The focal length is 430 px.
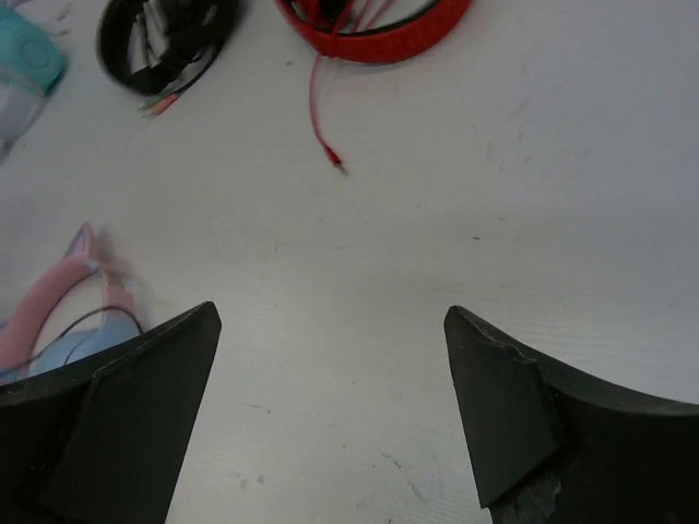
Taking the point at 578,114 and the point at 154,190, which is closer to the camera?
the point at 578,114

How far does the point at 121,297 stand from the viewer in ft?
1.317

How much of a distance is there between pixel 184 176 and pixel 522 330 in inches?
13.92

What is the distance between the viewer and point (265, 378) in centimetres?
33.6

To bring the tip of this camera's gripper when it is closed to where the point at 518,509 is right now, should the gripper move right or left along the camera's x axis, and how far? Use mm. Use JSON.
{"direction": "right", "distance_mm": 41}

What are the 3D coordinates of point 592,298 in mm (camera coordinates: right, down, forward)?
(151, 19, 264)

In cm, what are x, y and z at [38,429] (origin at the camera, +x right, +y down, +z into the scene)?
(-4.7, 2.4, 6.4)

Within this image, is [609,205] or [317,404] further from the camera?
[317,404]

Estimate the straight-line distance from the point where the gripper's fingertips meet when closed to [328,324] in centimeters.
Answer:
18.1

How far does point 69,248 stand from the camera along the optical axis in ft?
1.464

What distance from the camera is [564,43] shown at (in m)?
0.320

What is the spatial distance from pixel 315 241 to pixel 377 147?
0.094 m

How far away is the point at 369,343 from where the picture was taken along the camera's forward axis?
311 millimetres

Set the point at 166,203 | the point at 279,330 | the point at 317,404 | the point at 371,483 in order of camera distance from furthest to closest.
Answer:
the point at 166,203 → the point at 279,330 → the point at 317,404 → the point at 371,483

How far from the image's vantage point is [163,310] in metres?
0.398

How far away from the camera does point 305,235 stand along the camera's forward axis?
0.361 metres

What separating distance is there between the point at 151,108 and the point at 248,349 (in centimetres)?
32.5

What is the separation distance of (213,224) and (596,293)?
0.321 metres

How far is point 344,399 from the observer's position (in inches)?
12.07

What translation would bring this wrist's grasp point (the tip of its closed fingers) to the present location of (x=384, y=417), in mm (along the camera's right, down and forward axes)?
(30, 85, 143)

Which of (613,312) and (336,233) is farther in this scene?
(336,233)

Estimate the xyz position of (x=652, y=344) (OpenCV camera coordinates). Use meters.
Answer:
(0.176, 0.044, 0.245)

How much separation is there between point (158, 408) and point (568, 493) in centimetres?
8.9

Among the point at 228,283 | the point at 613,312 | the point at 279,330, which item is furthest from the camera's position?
the point at 228,283

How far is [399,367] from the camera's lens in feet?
0.977

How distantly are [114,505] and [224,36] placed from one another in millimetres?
497

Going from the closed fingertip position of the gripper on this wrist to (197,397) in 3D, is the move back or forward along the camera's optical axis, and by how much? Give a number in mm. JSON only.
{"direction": "back", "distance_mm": 21}
